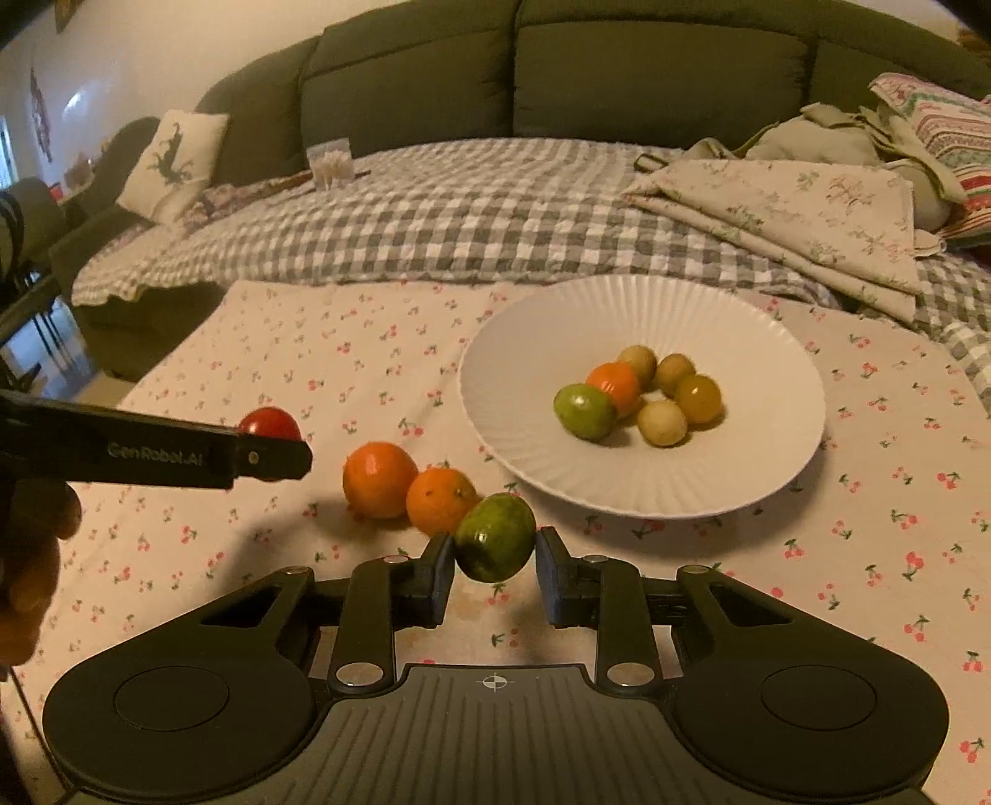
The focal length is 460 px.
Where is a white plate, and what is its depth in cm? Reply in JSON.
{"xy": [773, 433], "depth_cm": 21.6}
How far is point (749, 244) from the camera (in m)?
0.34
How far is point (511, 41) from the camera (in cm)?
71.9
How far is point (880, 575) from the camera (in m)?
0.16
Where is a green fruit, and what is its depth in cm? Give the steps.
Location: (495, 535)
Endpoints: (463, 572), (529, 506)
Size in pixels = √((529 − 463)² + (572 − 506)²) = 93 px
Physical size ≈ 2.8 cm
Depth = focal length × physical size / size in pixels = 460 × 2.8 / 93 = 13.8 cm
